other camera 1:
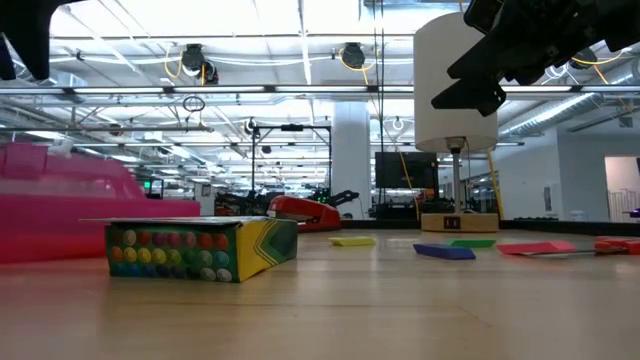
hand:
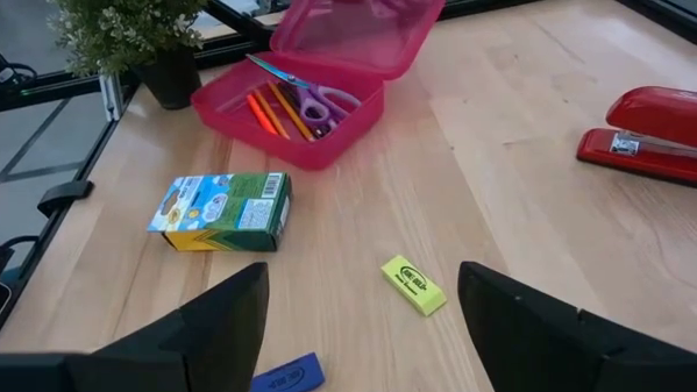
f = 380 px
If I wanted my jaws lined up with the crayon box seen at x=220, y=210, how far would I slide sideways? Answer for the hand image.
10.3 centimeters left

